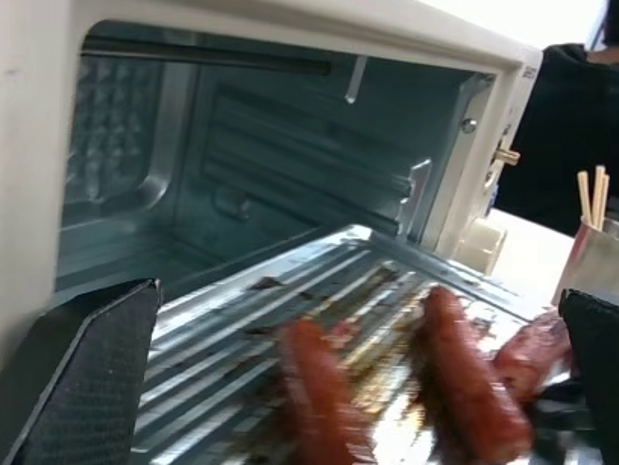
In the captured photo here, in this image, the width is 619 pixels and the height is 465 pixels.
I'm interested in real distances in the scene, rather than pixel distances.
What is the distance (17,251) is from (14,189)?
0.034 feet

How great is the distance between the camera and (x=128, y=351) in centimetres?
9.0

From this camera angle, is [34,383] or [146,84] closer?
[34,383]

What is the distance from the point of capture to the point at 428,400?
238mm

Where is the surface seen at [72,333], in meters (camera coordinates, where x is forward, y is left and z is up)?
(0.075, 0.030, -0.013)

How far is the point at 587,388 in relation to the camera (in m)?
0.092

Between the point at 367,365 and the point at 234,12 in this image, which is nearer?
the point at 234,12

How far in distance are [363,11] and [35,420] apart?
14.3 cm

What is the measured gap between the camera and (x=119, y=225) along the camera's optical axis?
0.418 metres

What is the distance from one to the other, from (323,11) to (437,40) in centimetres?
8.5

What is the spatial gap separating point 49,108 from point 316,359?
14.0 cm

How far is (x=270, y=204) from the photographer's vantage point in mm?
434

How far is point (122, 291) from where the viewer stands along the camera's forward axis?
3.77 inches

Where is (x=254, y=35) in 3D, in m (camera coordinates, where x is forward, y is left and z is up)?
(0.149, 0.014, 0.048)

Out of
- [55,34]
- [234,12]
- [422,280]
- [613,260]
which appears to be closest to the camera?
[55,34]

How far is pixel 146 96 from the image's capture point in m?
0.397

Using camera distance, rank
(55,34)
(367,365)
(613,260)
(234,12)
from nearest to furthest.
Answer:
(55,34) → (234,12) → (367,365) → (613,260)

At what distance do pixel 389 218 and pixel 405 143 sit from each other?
5.0 centimetres

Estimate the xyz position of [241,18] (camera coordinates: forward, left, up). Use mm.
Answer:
(138, 15, 48)

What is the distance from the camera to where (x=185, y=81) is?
0.413 metres

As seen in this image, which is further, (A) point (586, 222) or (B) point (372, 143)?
(A) point (586, 222)

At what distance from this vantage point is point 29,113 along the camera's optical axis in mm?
96

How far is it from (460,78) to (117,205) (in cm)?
24.1
